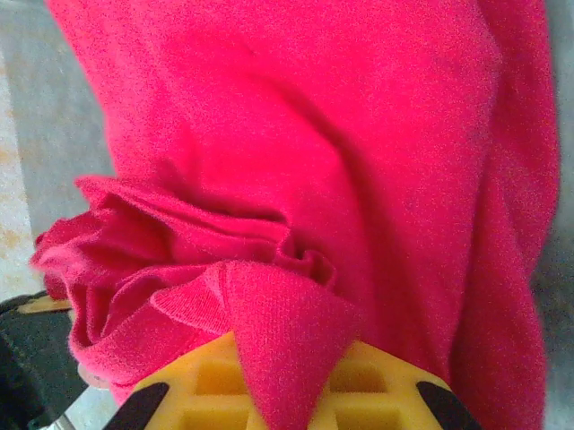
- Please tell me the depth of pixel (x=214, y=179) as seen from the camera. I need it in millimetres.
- Its depth is about 149 millimetres.
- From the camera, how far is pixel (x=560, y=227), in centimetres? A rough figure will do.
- Around 9 centimetres.
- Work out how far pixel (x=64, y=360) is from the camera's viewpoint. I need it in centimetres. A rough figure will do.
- Looks like 18 centimetres.
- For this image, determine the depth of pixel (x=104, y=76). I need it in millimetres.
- Roughly 190 millimetres.
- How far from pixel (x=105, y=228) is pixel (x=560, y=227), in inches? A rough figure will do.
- It comes to 7 inches.
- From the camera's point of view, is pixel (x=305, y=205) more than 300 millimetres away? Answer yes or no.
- no
